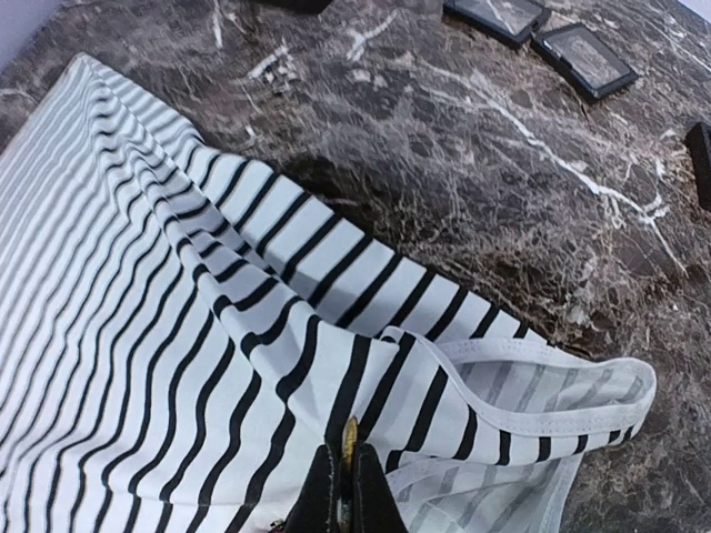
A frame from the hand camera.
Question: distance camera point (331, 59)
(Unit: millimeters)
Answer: 242

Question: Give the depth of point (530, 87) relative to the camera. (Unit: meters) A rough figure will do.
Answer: 0.22

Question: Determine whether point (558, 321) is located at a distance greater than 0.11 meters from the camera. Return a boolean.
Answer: True

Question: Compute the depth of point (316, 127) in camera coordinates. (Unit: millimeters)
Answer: 225

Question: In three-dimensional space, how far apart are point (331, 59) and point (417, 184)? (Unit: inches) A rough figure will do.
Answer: 5

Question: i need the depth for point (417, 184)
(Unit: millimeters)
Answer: 208

